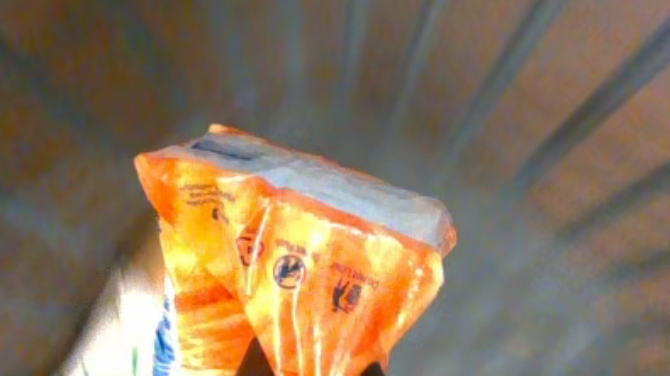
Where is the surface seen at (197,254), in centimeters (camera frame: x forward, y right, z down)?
(9.3, -2.3, 1.1)

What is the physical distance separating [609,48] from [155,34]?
173 mm

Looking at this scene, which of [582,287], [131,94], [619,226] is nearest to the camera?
[131,94]

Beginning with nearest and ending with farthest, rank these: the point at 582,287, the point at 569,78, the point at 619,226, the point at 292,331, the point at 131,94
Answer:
the point at 292,331 → the point at 569,78 → the point at 131,94 → the point at 619,226 → the point at 582,287

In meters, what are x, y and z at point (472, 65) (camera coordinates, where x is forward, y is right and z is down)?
(0.233, 0.058, -0.052)

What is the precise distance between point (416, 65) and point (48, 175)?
16.5cm

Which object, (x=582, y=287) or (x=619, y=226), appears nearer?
(x=619, y=226)

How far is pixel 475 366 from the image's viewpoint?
0.28m

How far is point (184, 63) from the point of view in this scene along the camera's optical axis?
0.826 feet

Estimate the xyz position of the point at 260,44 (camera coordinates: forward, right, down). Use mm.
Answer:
(280, -39, -74)

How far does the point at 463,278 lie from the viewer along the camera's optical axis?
28.9cm

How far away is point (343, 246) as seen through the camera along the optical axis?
7.6cm

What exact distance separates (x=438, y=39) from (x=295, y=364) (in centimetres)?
18.6

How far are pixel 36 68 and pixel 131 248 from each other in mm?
108

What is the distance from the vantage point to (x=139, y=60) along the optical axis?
22.6 centimetres

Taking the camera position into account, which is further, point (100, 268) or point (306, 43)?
point (306, 43)

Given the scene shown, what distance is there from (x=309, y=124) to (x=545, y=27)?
0.479ft

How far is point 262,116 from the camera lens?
306mm

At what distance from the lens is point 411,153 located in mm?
303

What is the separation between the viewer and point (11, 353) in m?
0.25

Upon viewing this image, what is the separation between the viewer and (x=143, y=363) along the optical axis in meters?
0.26

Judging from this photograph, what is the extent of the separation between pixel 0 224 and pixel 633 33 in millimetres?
233

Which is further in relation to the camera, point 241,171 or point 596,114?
point 596,114
